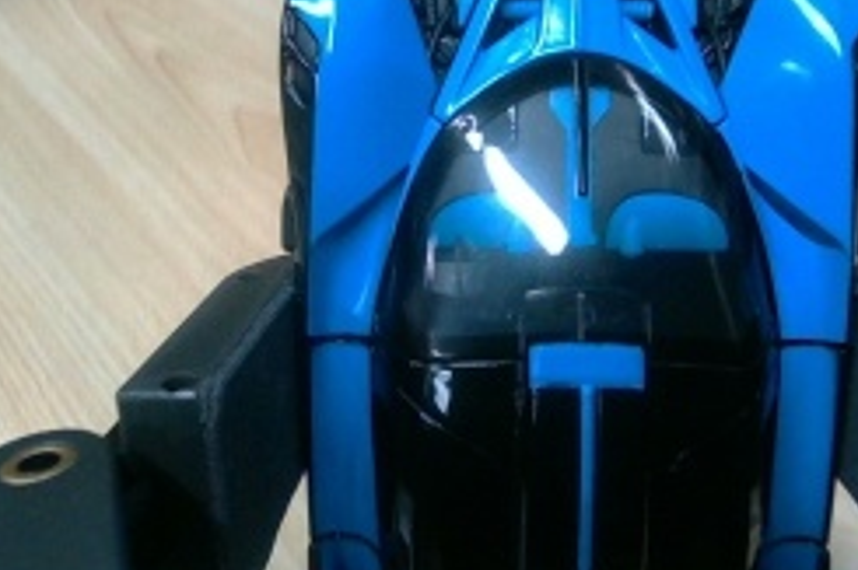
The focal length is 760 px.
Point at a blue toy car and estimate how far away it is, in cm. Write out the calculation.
Location: (583, 33)
Opposite edges: (299, 271), (852, 271)
Apparent size = 852 − 299 = 553 px
Actual size ≈ 5.8 cm
Depth = focal length × actual size ÷ apparent size = 760 × 5.8 ÷ 553 = 8.0 cm
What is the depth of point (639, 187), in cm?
7.4
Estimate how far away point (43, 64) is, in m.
0.29
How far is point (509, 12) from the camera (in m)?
0.08
